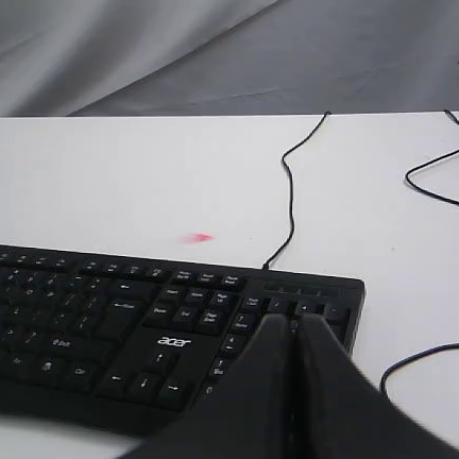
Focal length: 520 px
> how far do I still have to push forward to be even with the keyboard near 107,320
~22.1 cm
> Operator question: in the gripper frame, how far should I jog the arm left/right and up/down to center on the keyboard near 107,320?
left by 12.3 cm; down by 11.0 cm
